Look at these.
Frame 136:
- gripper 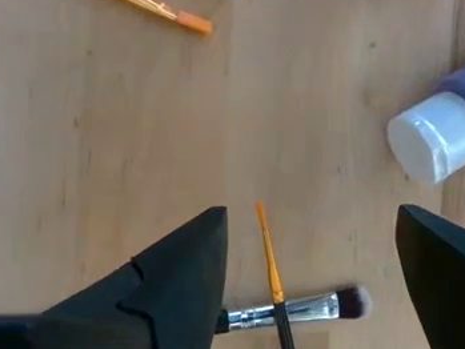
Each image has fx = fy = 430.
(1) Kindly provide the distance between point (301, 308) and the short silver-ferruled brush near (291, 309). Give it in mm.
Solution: 4
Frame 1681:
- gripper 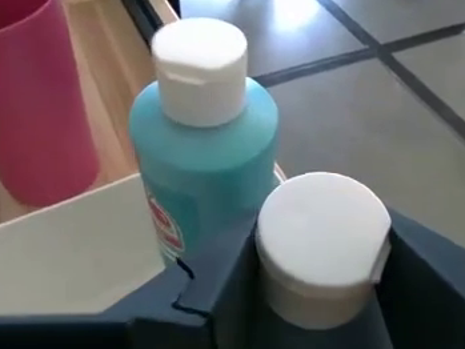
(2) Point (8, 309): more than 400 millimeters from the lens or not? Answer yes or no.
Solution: No.
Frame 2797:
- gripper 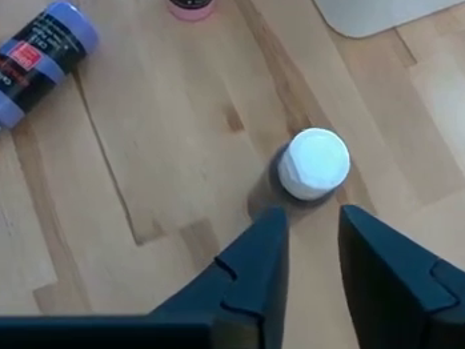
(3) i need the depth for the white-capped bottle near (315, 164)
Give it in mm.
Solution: 175
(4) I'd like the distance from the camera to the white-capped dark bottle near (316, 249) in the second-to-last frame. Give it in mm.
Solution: 84
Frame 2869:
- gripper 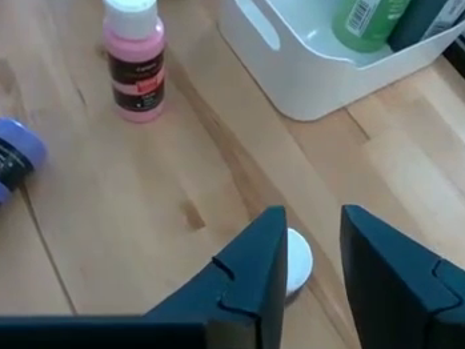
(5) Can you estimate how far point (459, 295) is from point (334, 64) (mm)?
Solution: 213
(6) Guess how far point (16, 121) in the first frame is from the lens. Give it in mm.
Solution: 142
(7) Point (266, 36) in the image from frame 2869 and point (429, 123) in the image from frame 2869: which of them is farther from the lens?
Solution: point (429, 123) in the image from frame 2869
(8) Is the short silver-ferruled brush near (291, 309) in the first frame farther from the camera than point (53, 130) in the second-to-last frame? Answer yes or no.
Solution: No.
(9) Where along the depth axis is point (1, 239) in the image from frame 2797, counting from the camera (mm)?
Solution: 252
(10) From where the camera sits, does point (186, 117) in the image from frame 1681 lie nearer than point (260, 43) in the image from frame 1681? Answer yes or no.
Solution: Yes.
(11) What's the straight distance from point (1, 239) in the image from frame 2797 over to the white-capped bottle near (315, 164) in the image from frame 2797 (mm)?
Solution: 181
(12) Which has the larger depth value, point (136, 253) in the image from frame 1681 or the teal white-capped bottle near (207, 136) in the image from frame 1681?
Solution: point (136, 253) in the image from frame 1681
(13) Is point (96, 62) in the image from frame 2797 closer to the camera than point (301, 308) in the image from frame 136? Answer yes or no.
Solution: No.
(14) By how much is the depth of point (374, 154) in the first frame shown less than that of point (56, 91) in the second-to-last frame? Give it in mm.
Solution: 118
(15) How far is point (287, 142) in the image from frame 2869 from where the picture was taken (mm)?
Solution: 316
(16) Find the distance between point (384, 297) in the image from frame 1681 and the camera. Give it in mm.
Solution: 95
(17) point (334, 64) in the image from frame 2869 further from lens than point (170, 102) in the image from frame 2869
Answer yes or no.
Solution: No.
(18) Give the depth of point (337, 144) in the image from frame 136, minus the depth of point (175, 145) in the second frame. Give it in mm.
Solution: 23
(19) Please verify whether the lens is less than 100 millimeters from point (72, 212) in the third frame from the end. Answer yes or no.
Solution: No.
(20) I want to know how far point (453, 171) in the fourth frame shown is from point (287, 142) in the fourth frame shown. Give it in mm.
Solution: 135
